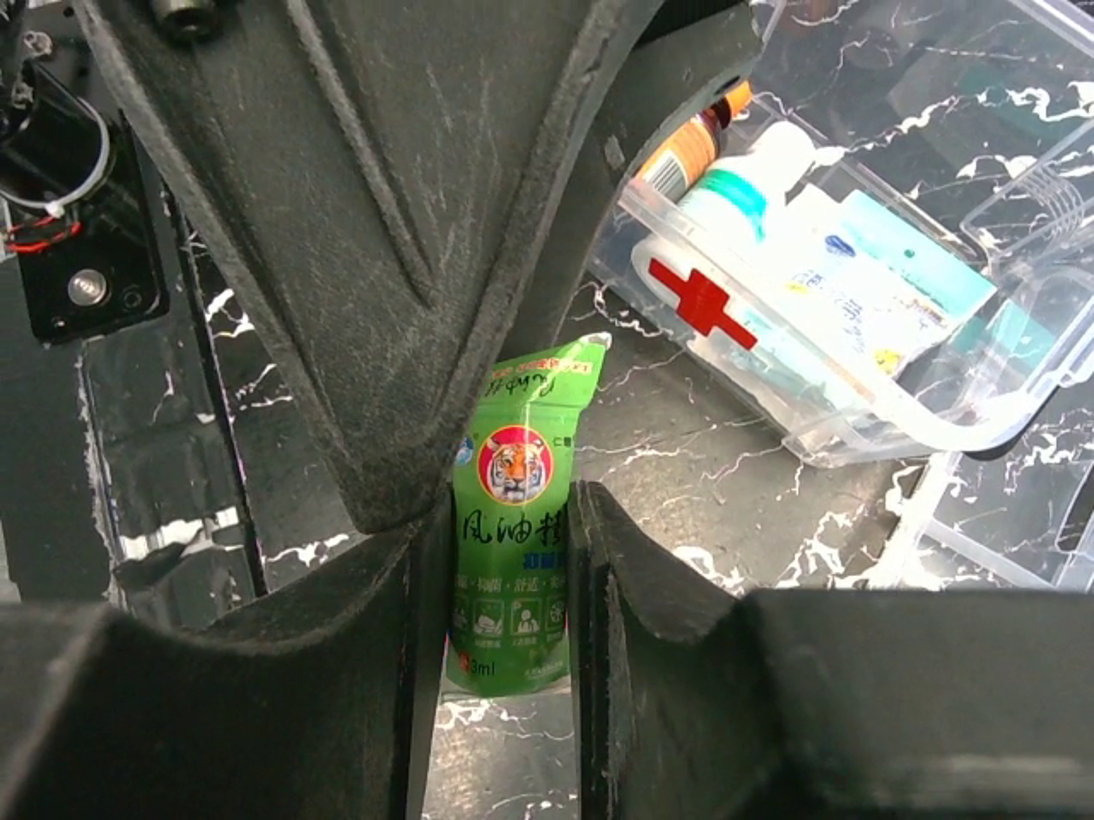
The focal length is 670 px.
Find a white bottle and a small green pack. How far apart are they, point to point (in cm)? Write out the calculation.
White bottle: at (739, 195), depth ~ 31.3 cm
Small green pack: at (515, 462), depth ~ 12.7 cm
Offset across the image ~ 14.7 cm
Depth offset = 31.3 - 12.7 = 18.6 cm
Total distance = sqrt(offset across the image**2 + depth offset**2) = sqrt(14.7**2 + 18.6**2) = 23.7 cm
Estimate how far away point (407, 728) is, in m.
0.083
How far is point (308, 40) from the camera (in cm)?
8.4
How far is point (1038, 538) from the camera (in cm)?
33.0
